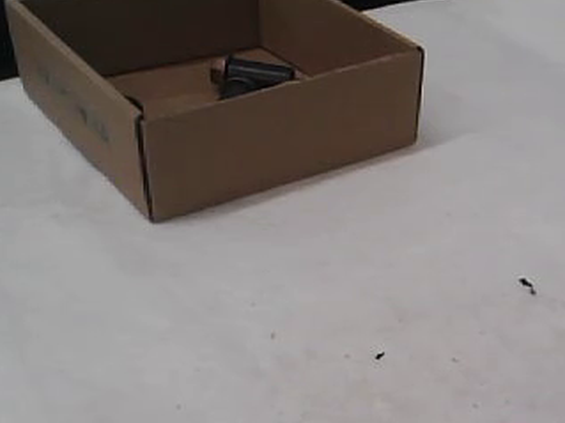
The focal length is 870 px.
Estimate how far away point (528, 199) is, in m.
0.420
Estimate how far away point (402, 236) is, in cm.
38.6
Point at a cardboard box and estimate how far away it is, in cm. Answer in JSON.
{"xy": [206, 149], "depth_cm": 37.5}
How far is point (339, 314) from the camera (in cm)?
34.1
